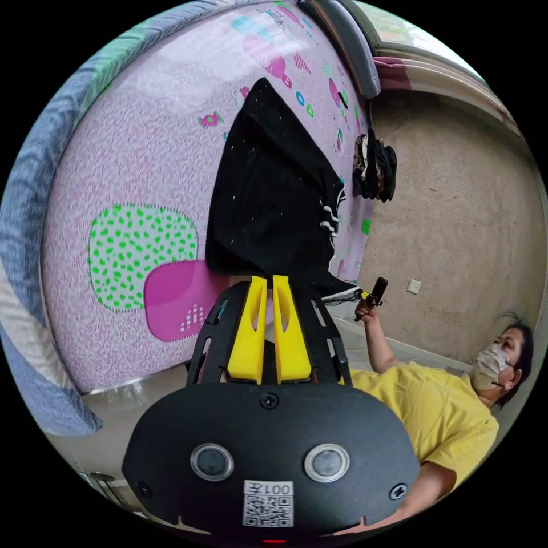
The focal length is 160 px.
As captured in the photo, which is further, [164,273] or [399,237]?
[399,237]

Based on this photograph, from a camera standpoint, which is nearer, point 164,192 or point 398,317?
point 164,192

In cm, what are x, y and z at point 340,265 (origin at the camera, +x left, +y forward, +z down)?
(-38.9, 92.8, -8.2)

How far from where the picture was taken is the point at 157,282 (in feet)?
0.573

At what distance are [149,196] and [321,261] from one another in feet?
1.779

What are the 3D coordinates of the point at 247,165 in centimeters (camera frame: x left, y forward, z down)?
(4.9, 22.8, -19.1)

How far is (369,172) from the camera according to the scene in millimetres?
672

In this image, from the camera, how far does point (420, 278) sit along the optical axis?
3.023 feet

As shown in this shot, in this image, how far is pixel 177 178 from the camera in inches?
6.17

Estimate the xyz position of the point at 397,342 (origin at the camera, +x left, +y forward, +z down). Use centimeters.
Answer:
(-105.4, 109.3, 55.7)

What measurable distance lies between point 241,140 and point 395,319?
58.24 inches

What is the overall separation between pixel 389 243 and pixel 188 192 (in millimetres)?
1308

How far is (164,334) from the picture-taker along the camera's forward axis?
0.196m

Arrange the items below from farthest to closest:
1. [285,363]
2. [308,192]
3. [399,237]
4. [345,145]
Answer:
1. [399,237]
2. [345,145]
3. [308,192]
4. [285,363]

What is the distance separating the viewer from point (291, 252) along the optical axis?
15.89 inches

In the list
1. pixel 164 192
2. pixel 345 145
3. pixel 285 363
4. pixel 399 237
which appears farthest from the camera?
pixel 399 237

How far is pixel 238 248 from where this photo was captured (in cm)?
26.1

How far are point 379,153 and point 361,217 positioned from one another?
53.4 cm

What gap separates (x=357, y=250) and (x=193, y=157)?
123.2 cm

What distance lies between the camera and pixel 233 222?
0.243 m

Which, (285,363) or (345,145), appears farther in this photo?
(345,145)

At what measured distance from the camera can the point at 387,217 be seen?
3.286 feet

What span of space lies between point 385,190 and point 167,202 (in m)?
1.015
